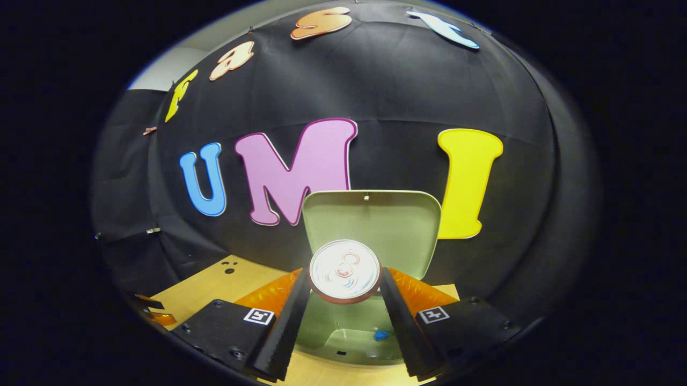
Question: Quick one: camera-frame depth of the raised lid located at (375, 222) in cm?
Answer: 21.9 cm

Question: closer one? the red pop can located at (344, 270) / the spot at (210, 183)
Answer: The red pop can located at (344, 270)

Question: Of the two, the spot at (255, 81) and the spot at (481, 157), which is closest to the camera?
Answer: The spot at (481, 157)

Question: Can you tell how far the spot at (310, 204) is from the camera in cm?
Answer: 23.5 cm

